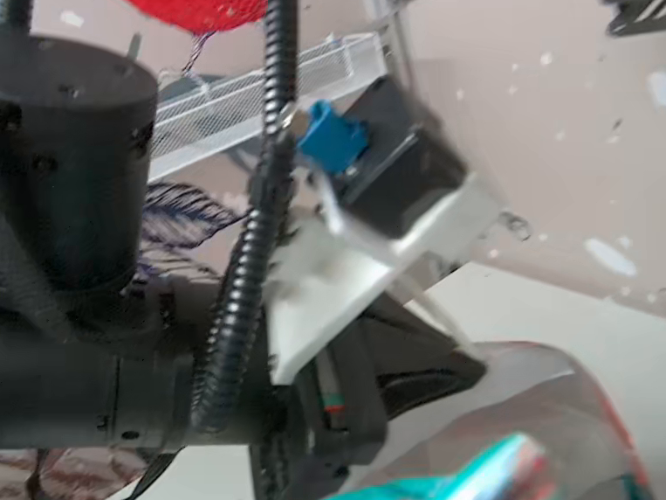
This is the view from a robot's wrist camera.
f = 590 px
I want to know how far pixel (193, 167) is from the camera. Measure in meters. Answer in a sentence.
The z-distance from the camera to pixel (193, 167) is 0.750 m.
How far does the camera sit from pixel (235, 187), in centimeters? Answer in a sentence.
Along the camera's viewing axis, pixel (235, 187) is 78.7 cm out.
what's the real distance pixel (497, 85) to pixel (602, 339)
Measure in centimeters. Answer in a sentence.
The distance of pixel (497, 85) from pixel (602, 339) is about 31.6 cm.
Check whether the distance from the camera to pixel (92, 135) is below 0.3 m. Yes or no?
yes
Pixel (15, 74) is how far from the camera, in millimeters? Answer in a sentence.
Pixel (15, 74) sits 146 mm from the camera.
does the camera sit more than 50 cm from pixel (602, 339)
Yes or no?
yes
